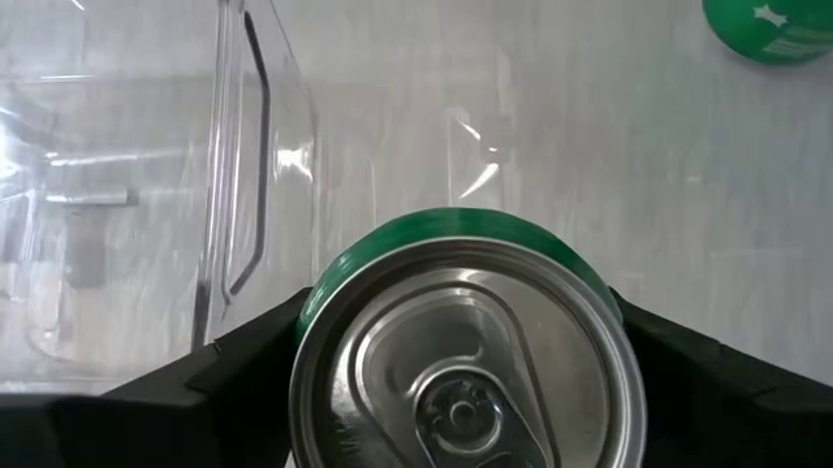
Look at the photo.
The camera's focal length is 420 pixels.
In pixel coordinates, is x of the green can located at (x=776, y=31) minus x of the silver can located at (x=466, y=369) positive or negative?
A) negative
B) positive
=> B) positive
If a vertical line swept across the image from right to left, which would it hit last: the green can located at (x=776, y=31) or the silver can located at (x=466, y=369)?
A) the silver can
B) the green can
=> A) the silver can
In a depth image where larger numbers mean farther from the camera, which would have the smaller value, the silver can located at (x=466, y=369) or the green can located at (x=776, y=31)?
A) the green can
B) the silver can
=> B) the silver can
